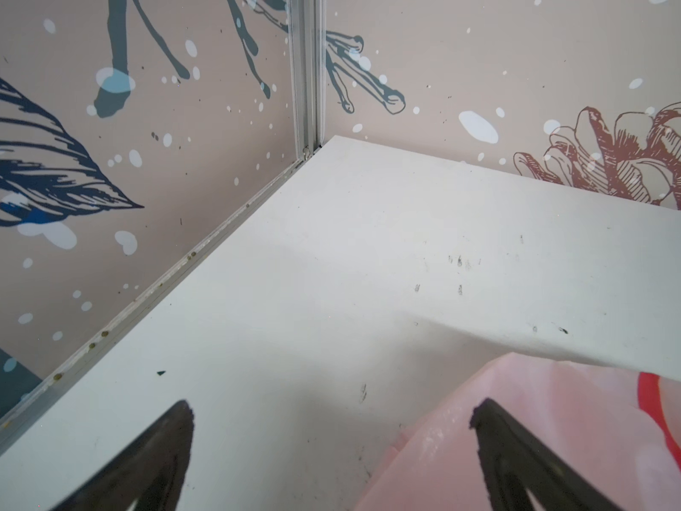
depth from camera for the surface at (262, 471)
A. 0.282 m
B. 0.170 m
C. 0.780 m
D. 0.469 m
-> B.
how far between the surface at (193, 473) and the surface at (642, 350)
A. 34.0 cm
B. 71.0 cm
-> A.
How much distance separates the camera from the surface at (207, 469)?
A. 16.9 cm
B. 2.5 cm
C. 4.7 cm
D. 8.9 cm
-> A.
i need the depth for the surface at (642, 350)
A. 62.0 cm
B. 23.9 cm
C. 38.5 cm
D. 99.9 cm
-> B.
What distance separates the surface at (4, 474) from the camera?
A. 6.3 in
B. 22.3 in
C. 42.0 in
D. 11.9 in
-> A.
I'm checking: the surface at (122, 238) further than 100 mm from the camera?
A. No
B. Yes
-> B.
